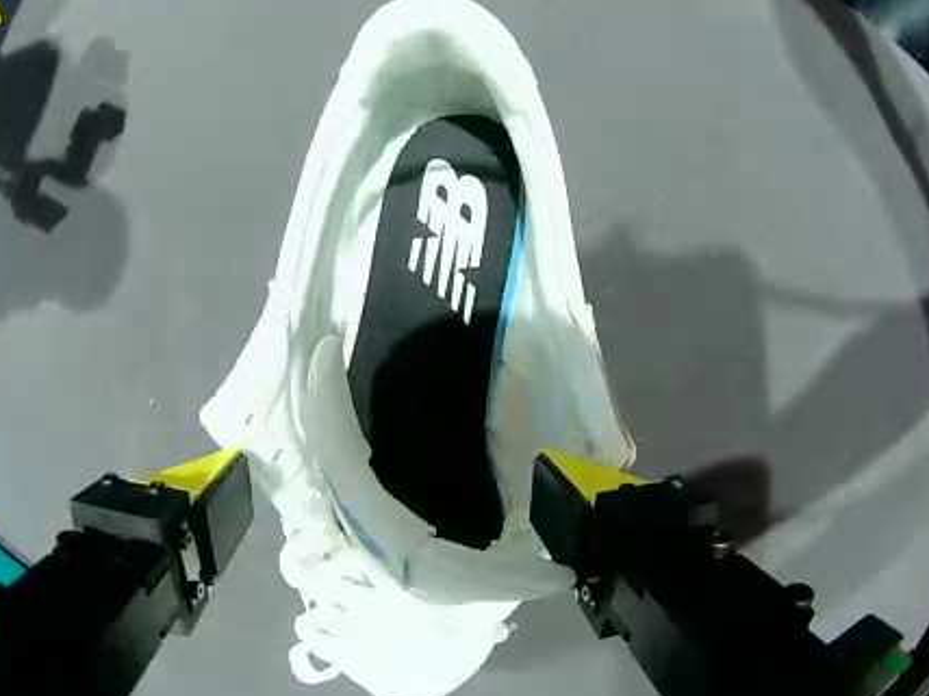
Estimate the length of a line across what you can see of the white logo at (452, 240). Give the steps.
True span ≈ 2.1 cm
Edges: (427, 236), (483, 245)
Apparent span = √((483 − 427)² + (245 − 236)²) = 57 px
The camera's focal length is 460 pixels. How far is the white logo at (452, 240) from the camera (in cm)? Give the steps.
Depth = focal length × true span / apparent span = 460 × 2.1 / 57 = 16.9 cm
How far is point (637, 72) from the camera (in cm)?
21.1
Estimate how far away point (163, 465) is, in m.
0.218
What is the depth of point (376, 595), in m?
0.125
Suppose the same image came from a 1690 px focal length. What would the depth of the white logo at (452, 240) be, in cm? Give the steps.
Depth = focal length × true span / apparent span = 1690 × 2.1 / 57 = 62.3 cm
